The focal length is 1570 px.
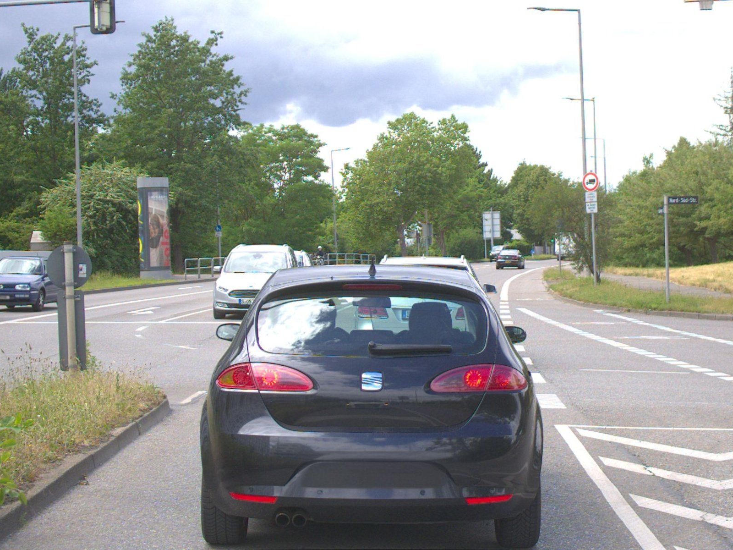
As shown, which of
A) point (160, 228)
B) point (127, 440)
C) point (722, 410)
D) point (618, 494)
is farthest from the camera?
point (160, 228)

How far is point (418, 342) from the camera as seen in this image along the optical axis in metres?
8.79

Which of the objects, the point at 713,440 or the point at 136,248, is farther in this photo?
the point at 136,248

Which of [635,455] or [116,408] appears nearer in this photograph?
[635,455]

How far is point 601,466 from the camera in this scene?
11.4 meters

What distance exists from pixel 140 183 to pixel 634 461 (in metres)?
67.0

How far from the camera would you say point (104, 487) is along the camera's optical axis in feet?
33.3

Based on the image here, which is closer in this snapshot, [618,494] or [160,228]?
[618,494]

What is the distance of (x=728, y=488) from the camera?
1033 centimetres

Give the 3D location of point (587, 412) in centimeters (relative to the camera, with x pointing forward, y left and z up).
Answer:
(1531, -216, -133)

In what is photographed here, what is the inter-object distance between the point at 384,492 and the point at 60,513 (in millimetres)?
2784

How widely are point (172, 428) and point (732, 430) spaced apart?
16.0 ft

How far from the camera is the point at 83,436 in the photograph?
37.6 ft

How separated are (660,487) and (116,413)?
4.52 metres

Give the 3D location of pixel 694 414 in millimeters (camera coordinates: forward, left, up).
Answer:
(15107, -3159, -1328)

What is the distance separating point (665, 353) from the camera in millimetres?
24056

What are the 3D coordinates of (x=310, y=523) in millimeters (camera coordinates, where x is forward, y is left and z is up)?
(7176, 257, -1127)

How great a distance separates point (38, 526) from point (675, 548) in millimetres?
3458

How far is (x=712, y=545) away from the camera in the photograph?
27.5 feet

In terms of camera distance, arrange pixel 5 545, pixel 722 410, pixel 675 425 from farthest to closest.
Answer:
pixel 722 410 > pixel 675 425 > pixel 5 545

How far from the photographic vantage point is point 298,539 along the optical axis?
7.22m

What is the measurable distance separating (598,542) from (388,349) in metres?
1.71

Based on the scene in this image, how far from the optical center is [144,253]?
261 ft
